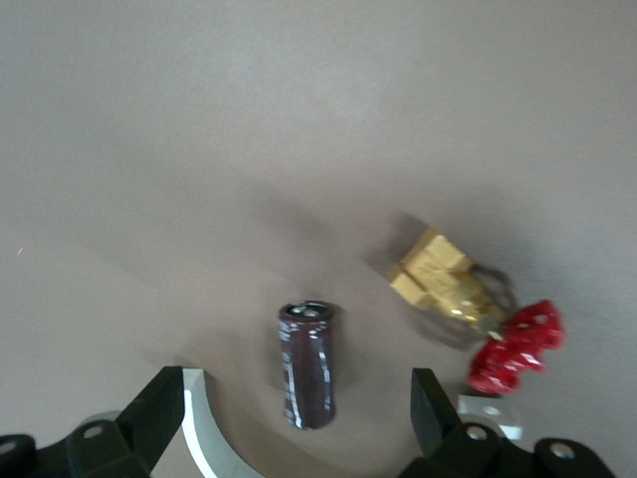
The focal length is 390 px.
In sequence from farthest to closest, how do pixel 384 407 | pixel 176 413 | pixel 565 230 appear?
1. pixel 384 407
2. pixel 565 230
3. pixel 176 413

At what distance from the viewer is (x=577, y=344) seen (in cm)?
20.0

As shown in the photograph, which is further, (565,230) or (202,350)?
(202,350)

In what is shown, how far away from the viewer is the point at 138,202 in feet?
0.719

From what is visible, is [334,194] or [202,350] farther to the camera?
[202,350]

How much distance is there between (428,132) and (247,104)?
0.094 meters

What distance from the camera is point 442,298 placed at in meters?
0.181

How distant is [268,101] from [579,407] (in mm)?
233

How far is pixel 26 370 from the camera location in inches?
9.97

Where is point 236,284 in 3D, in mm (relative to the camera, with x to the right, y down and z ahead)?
(-49, 24, 221)

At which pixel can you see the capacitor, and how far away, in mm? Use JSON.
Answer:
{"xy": [308, 364], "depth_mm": 196}

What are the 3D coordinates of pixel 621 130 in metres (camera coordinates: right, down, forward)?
(0.140, -0.053, 0.179)

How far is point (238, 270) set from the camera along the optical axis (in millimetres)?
219

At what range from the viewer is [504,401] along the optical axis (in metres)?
0.206

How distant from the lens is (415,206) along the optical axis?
199 mm

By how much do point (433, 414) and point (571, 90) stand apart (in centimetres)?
16.1

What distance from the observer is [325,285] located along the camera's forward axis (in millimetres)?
214

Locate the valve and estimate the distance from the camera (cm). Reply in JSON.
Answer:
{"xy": [468, 299], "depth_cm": 17.9}

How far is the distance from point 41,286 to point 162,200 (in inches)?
4.01
